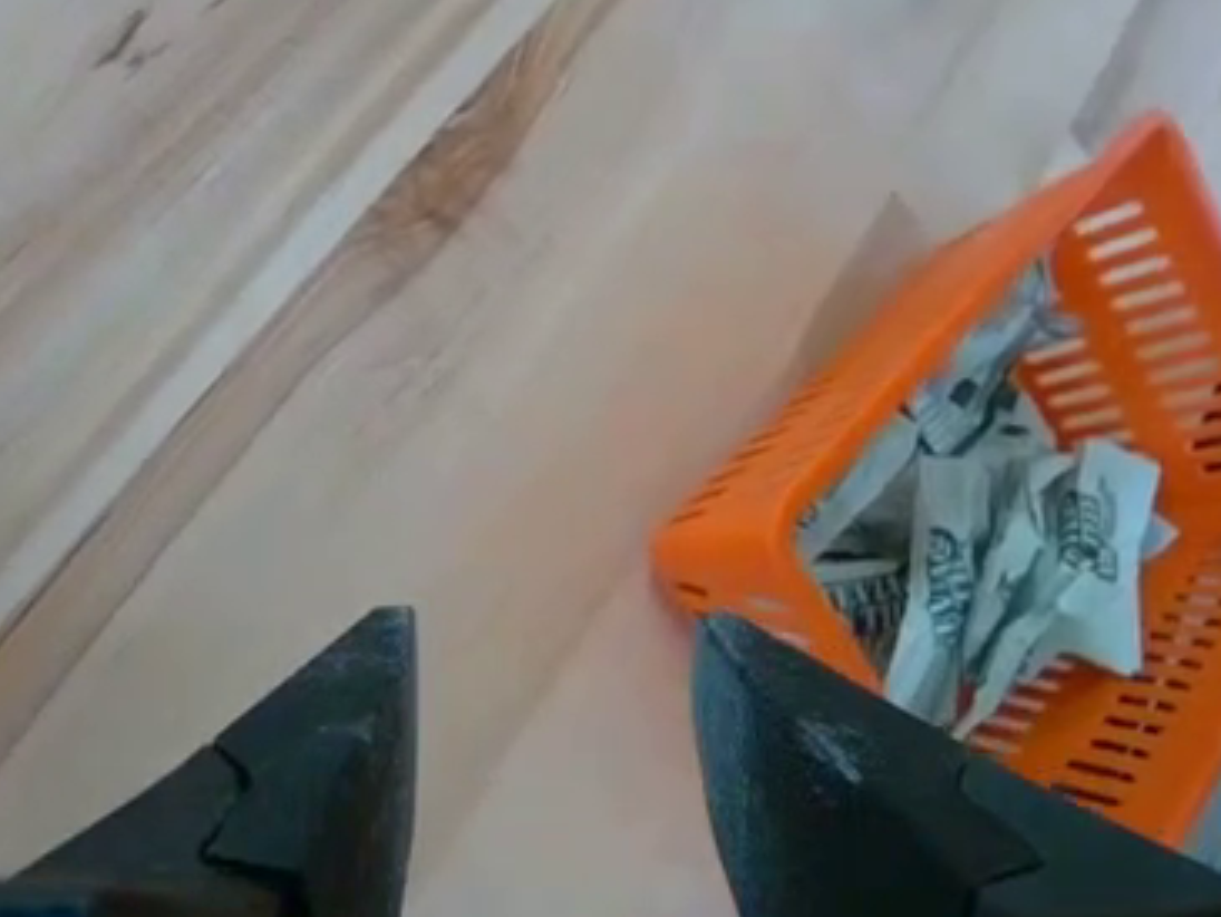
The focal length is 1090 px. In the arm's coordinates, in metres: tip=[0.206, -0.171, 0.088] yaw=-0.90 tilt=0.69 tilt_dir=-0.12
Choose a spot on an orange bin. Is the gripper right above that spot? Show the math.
Orange bin: pixel (1172, 383)
Going straight down, the gripper lands at: (256, 647)
Error right in the picture ≈ 0.214 m
Error up in the picture ≈ 0.061 m
Picture right, in the arm's axes = (cos(yaw), sin(yaw)) = (cos(-0.90), sin(-0.90)) = (0.622, -0.783)
Picture up, in the arm's axes = (-sin(yaw), cos(yaw)) = (0.783, 0.622)
Move = error right · picture right + error up · picture up = 0.214 · (0.622, -0.783) + 0.061 · (0.783, 0.622) = (0.181, -0.130) m
Target = tip + move = (0.206, -0.171) + (0.181, -0.130) = (0.387, -0.301) m
Length of the move = √(0.181² + (-0.130)²) = 0.223 m
Lined up (within 0.02 m)? 0.223 ≥ 0.02, so no
